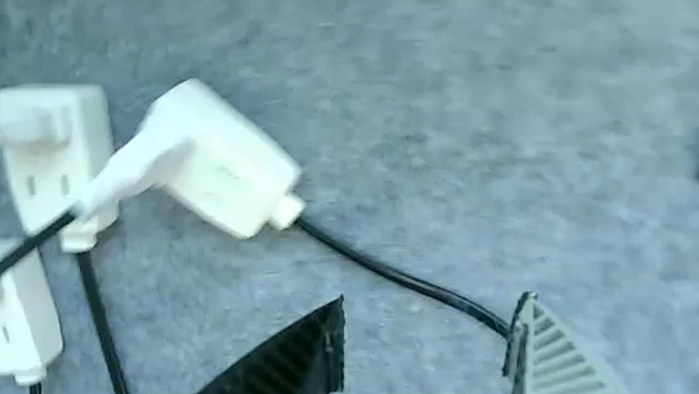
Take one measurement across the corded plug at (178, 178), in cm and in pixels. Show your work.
Actual size ≈ 4.6 cm
Endpoints: (130, 141), (251, 235)
Size in pixels = √((251 − 130)² + (235 − 141)²) = 153 px
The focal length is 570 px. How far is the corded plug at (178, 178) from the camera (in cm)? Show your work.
Depth = focal length × actual size ÷ size in pixels = 570 × 4.6 ÷ 153 = 17.1 cm
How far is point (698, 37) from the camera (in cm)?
17.7
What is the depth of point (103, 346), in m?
0.224
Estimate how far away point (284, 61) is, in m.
0.186
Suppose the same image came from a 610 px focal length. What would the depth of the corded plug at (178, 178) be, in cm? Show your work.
Depth = focal length × actual size ÷ size in pixels = 610 × 4.6 ÷ 153 = 18.3 cm
